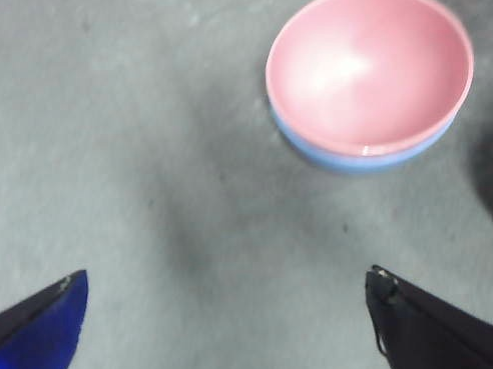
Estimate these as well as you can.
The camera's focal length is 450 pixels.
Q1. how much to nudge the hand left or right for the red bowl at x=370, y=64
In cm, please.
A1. My estimate is 13.3cm right.

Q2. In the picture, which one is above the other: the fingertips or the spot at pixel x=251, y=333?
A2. In the picture, the fingertips are above the spot at pixel x=251, y=333.

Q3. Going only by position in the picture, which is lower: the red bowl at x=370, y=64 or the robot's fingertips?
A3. In the picture, the robot's fingertips appear lower than the red bowl at x=370, y=64.

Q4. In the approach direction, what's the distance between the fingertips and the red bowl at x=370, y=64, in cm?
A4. 32.5cm from the fingertips.

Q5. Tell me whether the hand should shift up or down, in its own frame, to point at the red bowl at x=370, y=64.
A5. It's up in the gripper's frame.

